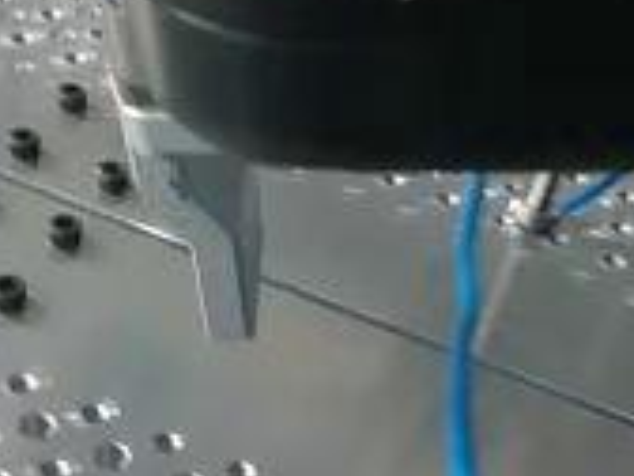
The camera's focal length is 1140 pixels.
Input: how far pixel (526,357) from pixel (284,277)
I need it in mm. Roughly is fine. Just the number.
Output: 77
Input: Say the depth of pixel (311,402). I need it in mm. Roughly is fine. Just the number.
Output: 315
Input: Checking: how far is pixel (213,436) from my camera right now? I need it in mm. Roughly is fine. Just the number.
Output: 298
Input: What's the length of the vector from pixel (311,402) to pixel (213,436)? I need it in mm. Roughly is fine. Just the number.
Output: 31
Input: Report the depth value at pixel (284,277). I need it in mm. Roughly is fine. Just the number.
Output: 351
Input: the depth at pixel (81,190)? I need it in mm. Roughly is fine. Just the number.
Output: 361
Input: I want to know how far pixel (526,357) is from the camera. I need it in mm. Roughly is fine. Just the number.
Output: 345
